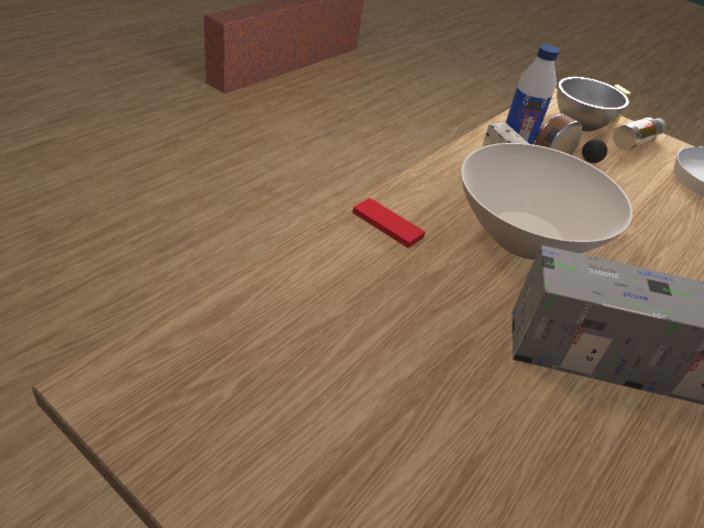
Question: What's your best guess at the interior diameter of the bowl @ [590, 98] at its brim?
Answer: 11.7 cm

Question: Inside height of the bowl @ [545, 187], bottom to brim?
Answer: 7.7 cm

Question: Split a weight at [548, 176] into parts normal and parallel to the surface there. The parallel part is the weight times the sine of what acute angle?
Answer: 54°

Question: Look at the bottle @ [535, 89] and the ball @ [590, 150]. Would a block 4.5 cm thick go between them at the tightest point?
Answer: Yes

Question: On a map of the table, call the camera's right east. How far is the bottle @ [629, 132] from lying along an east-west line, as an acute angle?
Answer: 35°

